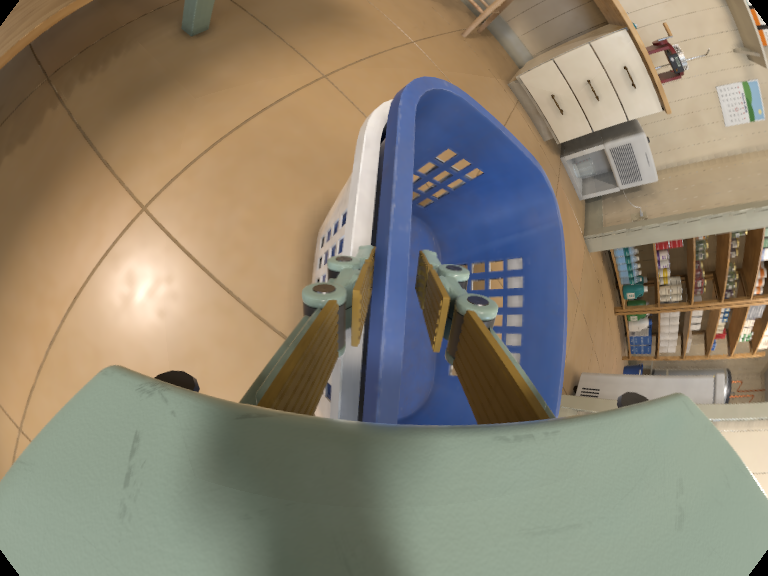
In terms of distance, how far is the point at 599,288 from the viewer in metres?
1.616

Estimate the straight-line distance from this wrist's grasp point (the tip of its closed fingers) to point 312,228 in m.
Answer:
0.327

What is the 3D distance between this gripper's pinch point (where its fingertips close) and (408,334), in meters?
0.340

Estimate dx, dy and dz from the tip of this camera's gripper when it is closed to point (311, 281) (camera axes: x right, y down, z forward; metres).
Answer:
(-0.134, -0.004, 0.273)

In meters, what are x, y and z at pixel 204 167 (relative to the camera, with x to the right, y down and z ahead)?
(-0.301, -0.202, 0.372)

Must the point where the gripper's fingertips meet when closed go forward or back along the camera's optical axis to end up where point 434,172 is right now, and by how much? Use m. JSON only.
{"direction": "forward", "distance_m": 0.216}

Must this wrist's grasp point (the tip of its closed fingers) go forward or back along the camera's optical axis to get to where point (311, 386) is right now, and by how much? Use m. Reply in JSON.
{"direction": "back", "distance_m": 0.108}

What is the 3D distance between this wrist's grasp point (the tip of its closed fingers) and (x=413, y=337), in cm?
35.0

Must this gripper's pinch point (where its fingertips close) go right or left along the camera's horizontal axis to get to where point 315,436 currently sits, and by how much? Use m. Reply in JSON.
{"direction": "left", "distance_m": 0.017}

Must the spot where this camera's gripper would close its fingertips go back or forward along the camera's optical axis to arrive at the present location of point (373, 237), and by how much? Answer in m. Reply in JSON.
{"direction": "forward", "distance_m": 0.056}

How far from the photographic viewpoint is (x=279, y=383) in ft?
0.223

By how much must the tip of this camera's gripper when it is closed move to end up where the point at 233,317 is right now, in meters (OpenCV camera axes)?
(-0.244, 0.054, 0.193)

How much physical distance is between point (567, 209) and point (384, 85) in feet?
4.058

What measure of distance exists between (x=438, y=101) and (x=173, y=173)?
415mm

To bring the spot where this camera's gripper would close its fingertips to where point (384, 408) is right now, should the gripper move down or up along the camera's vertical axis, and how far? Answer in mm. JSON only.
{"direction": "down", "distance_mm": 88}

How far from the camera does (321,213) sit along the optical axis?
1.613ft

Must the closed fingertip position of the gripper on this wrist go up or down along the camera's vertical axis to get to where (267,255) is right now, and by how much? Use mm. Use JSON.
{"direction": "up", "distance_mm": 46}

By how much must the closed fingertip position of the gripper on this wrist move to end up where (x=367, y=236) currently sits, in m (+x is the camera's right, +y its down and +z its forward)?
(-0.023, -0.037, 0.037)

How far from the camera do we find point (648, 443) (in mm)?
23

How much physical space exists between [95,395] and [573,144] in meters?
2.056
